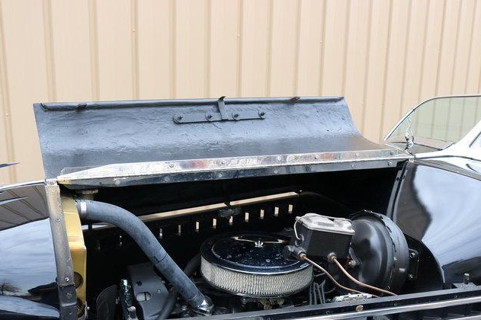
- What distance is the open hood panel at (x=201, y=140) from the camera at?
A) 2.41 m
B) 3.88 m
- A
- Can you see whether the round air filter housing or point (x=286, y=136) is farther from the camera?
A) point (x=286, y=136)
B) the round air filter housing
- A
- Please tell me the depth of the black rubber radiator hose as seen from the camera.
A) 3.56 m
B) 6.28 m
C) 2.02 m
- C
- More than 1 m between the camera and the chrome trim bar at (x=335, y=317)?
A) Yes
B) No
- A
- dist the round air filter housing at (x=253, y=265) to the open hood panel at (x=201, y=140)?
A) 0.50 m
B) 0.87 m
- A
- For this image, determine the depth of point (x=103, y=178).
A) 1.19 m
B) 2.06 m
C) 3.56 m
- B
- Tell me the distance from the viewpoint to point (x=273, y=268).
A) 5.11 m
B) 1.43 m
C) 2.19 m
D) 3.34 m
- C
